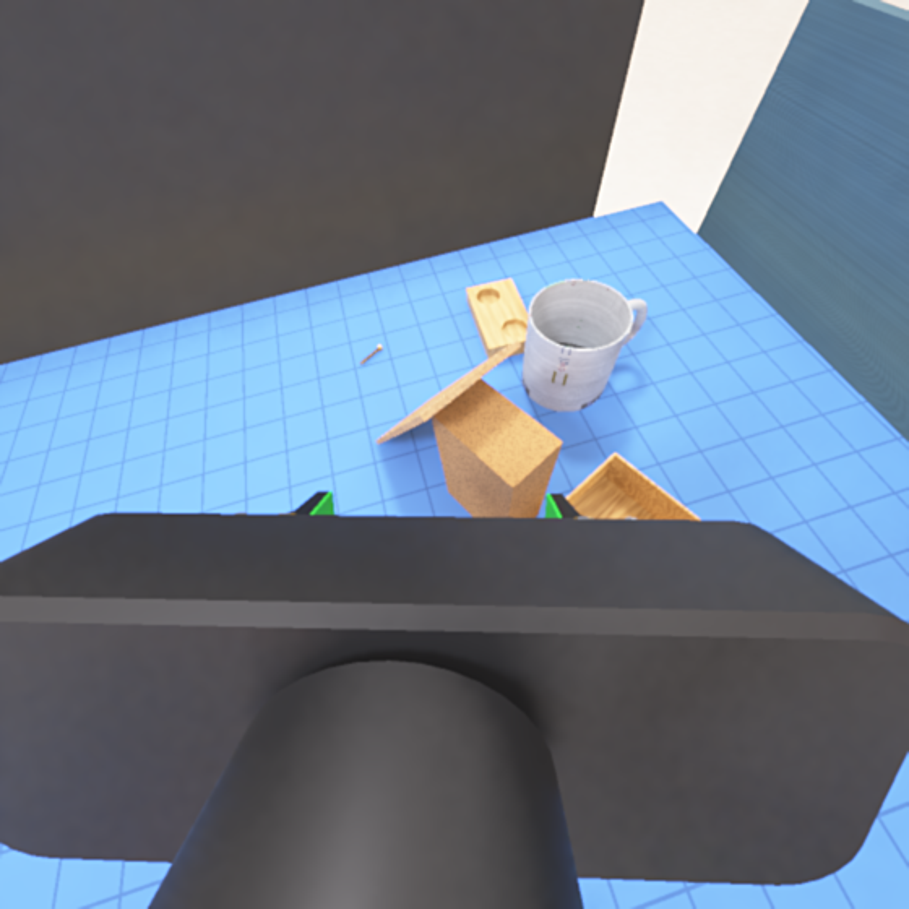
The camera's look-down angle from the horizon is 61 degrees.
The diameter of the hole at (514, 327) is 0.029 metres.
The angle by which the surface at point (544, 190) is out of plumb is 0 degrees.
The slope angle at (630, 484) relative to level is 89 degrees.
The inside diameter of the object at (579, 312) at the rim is 0.087 metres.
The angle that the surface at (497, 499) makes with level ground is 90 degrees.
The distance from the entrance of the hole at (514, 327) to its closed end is 0.008 metres.
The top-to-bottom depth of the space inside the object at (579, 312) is 0.085 metres.
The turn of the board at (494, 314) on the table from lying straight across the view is 77 degrees.
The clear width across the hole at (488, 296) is 0.029 metres.
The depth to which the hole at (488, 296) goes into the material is 0.011 metres.
